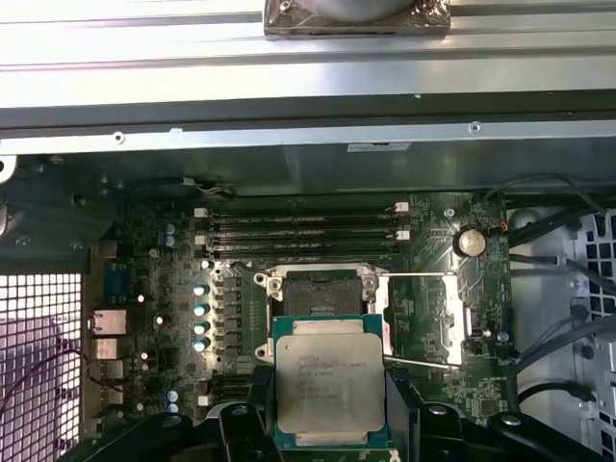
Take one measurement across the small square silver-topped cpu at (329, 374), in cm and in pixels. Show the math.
Physical span ~ 4.4 cm
Opposite edges: (328, 334), (332, 444)
Span in pixels = sqrt((332 - 328)**2 + (444 - 334)**2) = 110 px
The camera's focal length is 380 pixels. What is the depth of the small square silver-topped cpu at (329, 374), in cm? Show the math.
Depth = focal length * physical span / span in pixels = 380 * 4.4 / 110 = 15.2 cm
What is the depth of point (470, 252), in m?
0.28
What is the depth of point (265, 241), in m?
0.29
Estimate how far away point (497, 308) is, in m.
0.29
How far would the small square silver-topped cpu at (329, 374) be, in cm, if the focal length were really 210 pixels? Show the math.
Depth = focal length * physical span / span in pixels = 210 * 4.4 / 110 = 8.4 cm
